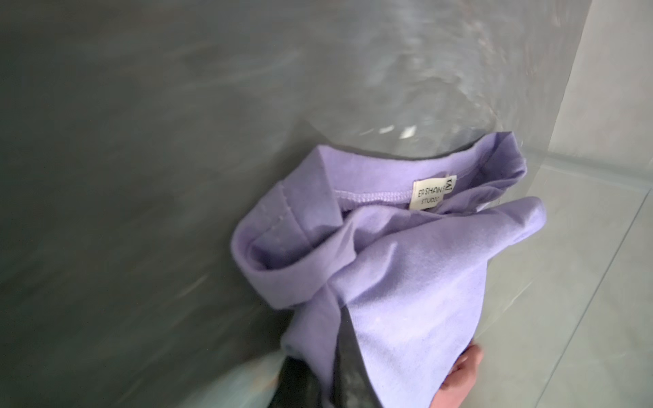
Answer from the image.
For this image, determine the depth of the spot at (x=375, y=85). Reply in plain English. The distance between the camera and the spot at (x=375, y=85) comes out to 0.077 meters.
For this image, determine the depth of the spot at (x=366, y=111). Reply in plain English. The distance between the camera and the spot at (x=366, y=111) comes out to 0.078 meters.
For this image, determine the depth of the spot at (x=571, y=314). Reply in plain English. The distance between the camera and the spot at (x=571, y=314) comes out to 0.498 meters.
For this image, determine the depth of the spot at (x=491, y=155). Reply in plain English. The distance between the camera and the spot at (x=491, y=155) comes out to 0.162 meters.
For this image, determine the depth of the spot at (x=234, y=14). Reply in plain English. The distance between the camera and the spot at (x=234, y=14) comes out to 0.045 meters.
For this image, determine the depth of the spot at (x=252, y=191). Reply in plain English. The distance between the camera and the spot at (x=252, y=191) comes out to 0.060 meters.
